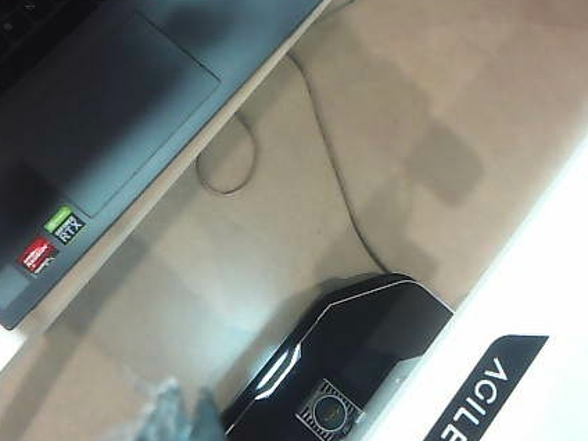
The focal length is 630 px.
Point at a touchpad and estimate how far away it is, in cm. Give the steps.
Position in the image: (128, 90)
Opposite edges: (43, 176), (170, 40)
Size in pixels = √((170 - 43)² + (176 - 40)²) = 186 px
True size ≈ 11.9 cm
Depth = focal length · true size / size in pixels = 630 · 11.9 / 186 = 40.3 cm
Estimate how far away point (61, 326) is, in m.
1.089
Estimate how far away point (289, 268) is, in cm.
115.4
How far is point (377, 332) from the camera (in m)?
1.024
